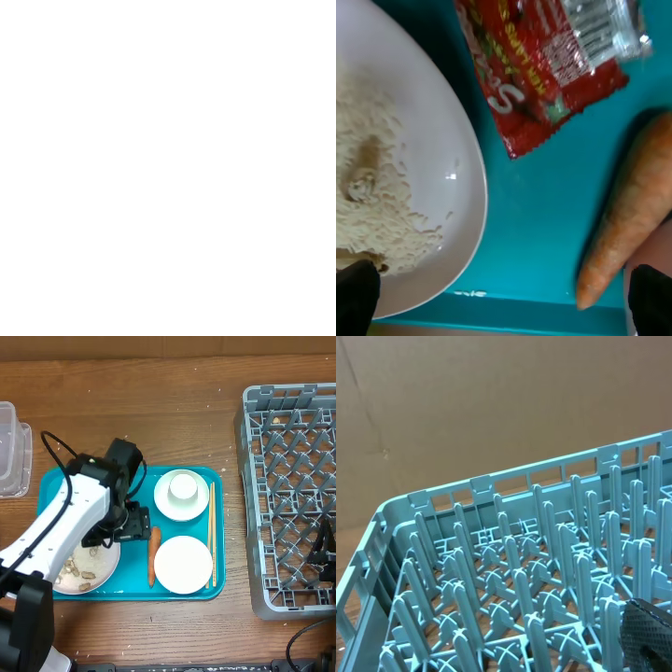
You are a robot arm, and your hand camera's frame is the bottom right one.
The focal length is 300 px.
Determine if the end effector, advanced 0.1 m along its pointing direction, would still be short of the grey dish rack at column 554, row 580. yes
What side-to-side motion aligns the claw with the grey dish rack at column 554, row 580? right by 0.086 m
